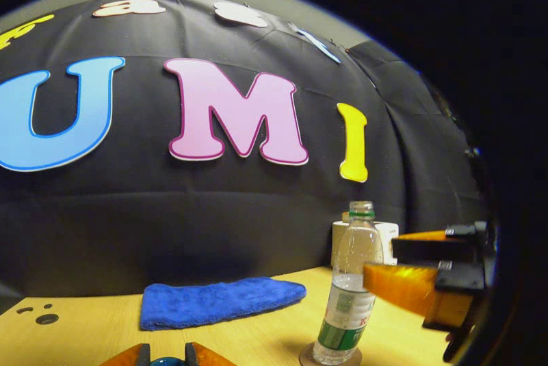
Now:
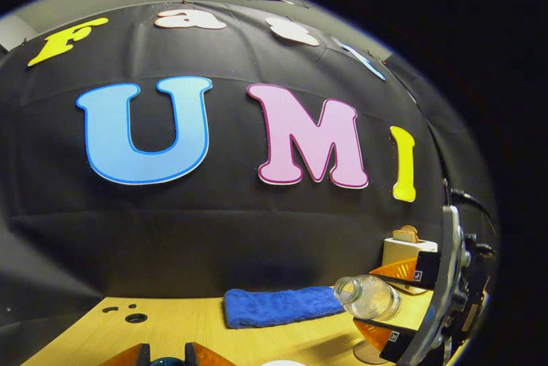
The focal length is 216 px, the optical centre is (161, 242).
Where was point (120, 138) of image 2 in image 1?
[21, 125]
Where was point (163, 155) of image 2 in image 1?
[61, 137]
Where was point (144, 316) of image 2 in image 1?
[56, 317]
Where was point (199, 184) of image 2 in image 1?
[102, 165]
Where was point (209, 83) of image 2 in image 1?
[121, 62]
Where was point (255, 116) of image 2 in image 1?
[171, 90]
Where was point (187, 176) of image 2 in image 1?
[86, 157]
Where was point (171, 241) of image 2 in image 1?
[74, 232]
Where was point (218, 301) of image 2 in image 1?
[138, 299]
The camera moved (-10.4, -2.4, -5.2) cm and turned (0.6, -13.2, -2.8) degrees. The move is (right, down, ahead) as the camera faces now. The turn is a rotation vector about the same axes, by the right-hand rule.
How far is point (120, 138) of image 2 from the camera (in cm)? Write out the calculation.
Match in image 1: (21, 125)
Lens distortion: too large to triangulate
Depth by eye ≈ 43.2 cm
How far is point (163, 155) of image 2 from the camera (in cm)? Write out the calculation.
Match in image 1: (61, 137)
Lens distortion: too large to triangulate
Depth by eye ≈ 43.8 cm
